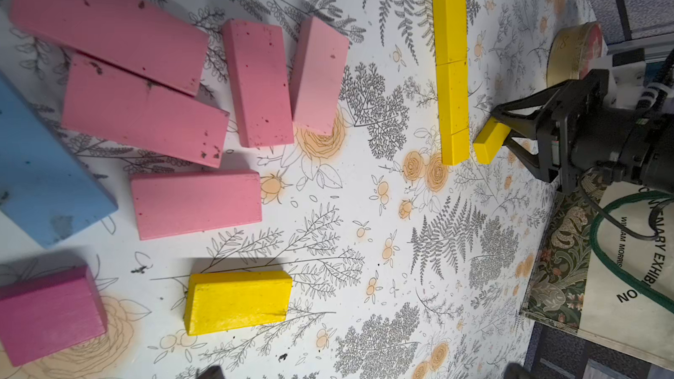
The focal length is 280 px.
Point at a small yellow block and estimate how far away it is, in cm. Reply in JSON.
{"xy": [488, 142], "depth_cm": 32.7}
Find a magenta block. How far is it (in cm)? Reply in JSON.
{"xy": [44, 313], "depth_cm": 12.0}
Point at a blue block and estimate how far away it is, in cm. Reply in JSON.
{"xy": [39, 198], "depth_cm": 11.2}
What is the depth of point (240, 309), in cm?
17.6
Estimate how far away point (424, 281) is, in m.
0.33
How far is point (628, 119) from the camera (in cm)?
23.9
